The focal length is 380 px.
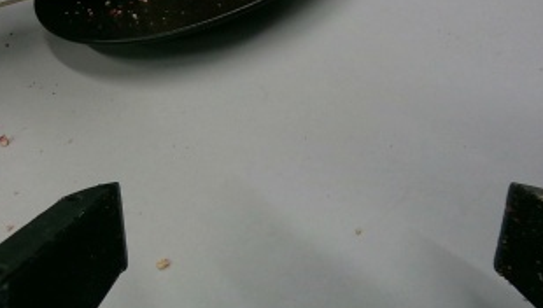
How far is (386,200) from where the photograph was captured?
0.425 feet

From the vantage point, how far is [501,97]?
146mm

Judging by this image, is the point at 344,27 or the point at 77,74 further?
the point at 77,74

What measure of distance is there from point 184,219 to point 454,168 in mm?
99

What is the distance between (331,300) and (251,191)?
0.162ft

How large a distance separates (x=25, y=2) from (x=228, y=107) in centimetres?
22.4

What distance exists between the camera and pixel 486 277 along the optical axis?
0.356 feet

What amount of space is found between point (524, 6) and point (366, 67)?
7.9 cm

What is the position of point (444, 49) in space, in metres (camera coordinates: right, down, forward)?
(0.076, -0.046, 0.168)

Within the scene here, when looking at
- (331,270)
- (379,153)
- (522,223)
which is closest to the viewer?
(522,223)

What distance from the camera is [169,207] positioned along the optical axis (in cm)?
14.7

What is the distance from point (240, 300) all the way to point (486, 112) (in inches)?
4.43

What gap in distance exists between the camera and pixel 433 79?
0.519 feet

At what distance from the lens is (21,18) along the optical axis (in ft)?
0.899

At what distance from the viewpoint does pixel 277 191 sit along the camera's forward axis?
141mm

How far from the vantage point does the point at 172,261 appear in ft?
0.435

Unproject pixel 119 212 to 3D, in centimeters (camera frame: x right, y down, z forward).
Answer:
(-3.5, 1.4, 8.7)

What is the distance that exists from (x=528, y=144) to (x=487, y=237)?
0.041m

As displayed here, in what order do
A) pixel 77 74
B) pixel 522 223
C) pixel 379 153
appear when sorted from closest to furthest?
pixel 522 223
pixel 379 153
pixel 77 74

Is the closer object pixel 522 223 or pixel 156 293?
pixel 522 223

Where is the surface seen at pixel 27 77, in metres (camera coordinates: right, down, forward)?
(-0.145, -0.045, 0.225)

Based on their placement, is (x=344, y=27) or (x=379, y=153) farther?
(x=344, y=27)

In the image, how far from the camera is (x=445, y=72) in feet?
0.522
